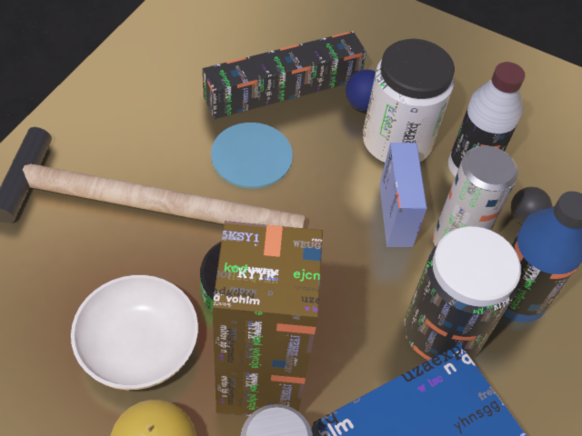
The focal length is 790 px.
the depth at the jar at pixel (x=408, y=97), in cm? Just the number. 80.3
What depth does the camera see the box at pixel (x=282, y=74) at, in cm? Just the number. 89.7
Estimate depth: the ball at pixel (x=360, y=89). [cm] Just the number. 90.0
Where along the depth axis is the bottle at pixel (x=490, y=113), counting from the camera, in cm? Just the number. 79.7
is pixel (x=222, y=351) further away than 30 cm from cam yep
